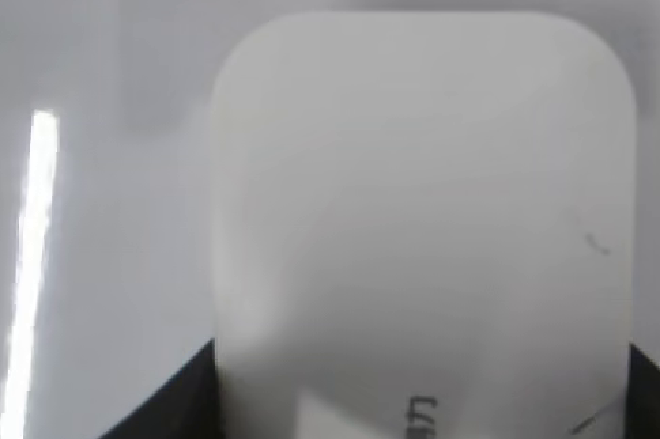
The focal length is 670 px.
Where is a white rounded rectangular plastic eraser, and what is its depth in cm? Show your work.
Position in the image: (423, 171)
Opposite edges: (217, 299), (630, 299)
Size in pixels = 630 - 217 = 413 px
Real size ~ 6.0 cm
Distance from the camera = focal length * real size / size in pixels = 670 * 6.0 / 413 = 9.7 cm
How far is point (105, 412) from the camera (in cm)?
15.1
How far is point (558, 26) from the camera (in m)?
0.093
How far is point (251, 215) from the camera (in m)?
0.096
